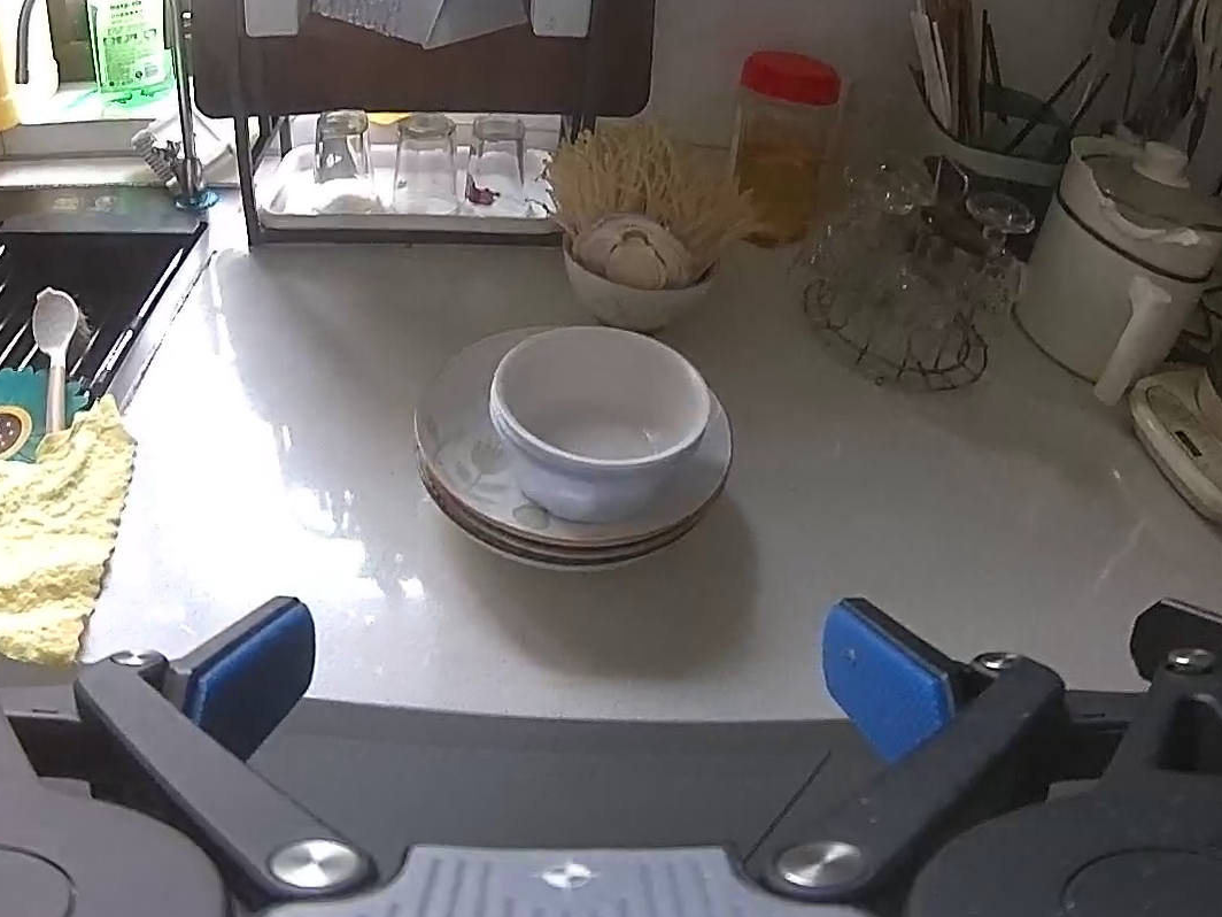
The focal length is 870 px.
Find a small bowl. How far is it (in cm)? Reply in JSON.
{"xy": [595, 297], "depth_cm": 61.5}
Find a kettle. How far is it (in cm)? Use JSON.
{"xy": [1124, 255], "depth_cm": 60.6}
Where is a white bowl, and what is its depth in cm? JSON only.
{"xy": [595, 410], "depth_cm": 54.0}
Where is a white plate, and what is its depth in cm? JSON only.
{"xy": [455, 437], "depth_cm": 50.6}
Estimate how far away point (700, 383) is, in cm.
49.8
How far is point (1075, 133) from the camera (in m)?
0.74
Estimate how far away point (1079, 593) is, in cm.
50.2
